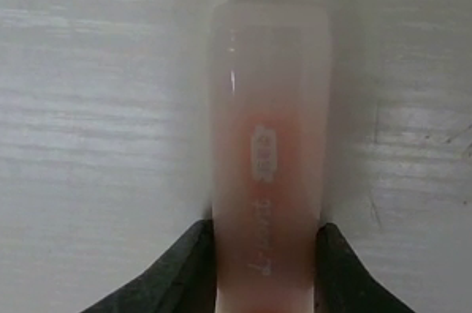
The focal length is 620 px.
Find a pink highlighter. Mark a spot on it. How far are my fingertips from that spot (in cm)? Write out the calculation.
Where the fingertips would meet: at (265, 236), depth ≈ 14.9 cm
Pink highlighter: at (270, 73), depth ≈ 12.0 cm
Ahead = object depth - fingertip depth = 12.0 - 14.9 = -2.9 cm
Right of the fingertips ≈ 0.2 cm
Down from the fingertips ≈ -3.5 cm
Distance = √(ahead² + right² + down²) = √((-2.9)² + 0.2² + (-3.5)²) = 4.5 cm
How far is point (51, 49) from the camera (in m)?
0.12
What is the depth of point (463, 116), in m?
0.13
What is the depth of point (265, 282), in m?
0.14
